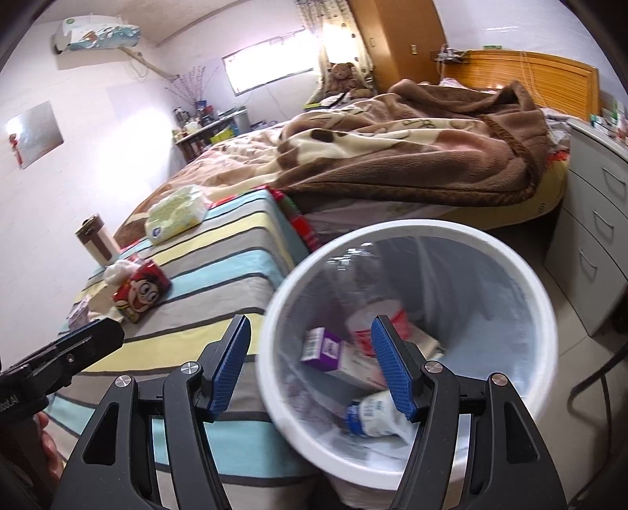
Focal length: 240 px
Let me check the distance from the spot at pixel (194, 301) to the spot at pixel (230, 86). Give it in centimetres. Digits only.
276.8

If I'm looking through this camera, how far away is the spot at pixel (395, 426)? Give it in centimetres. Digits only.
17.6

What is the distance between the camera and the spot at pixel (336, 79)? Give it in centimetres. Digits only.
193.6

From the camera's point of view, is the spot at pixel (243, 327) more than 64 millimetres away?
yes

